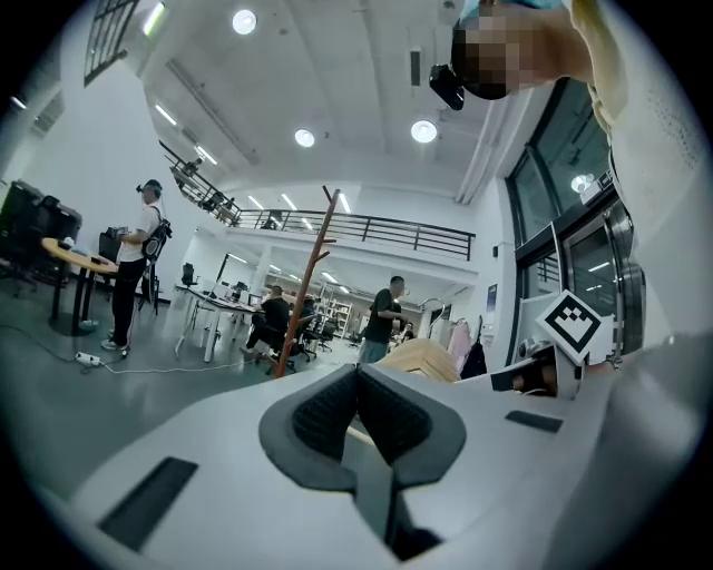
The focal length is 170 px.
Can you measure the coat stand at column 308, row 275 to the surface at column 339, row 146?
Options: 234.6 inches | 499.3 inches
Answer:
234.6 inches
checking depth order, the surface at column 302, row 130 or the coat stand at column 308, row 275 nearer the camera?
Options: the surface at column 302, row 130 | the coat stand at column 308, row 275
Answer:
the coat stand at column 308, row 275
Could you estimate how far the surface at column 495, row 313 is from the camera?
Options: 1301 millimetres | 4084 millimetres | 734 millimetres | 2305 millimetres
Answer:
2305 millimetres
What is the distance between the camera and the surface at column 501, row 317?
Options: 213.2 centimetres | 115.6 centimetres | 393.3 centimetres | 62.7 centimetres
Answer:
213.2 centimetres
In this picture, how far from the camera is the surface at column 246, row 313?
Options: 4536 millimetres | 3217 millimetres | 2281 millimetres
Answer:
2281 millimetres
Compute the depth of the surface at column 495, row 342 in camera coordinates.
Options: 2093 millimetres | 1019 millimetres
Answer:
2093 millimetres
